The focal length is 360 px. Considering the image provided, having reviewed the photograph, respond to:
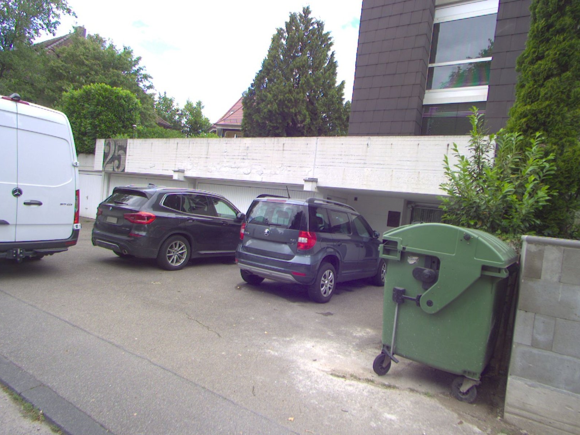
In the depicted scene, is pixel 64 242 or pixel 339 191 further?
pixel 339 191

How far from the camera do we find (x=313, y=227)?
5.75 m

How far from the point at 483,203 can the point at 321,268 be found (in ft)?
8.73

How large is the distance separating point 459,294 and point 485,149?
2.46 metres

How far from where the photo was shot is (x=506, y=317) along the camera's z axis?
353 cm

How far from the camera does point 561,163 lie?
4.11m

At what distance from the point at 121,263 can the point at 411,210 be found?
822cm

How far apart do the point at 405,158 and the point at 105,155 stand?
1268cm

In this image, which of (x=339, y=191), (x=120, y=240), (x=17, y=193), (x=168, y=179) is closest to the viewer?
(x=17, y=193)

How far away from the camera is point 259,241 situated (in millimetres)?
6089

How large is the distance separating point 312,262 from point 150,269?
3.58 metres

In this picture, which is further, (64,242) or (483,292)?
(64,242)

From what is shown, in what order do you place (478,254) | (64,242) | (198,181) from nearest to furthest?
(478,254)
(64,242)
(198,181)

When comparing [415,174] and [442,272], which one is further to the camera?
[415,174]

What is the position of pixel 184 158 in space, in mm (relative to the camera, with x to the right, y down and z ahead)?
(-3746, -2015, 12851)

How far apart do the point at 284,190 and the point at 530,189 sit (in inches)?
306

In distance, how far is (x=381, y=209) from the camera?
36.8 feet

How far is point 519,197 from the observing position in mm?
4145

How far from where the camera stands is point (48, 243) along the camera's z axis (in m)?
5.78

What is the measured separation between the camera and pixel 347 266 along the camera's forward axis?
6.68 m

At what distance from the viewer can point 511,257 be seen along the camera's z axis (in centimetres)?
312

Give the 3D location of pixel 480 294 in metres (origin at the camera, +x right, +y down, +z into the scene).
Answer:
(1.54, 0.60, 2.84)

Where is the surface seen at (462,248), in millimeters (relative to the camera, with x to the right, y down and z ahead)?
(1392, 239, 2854)
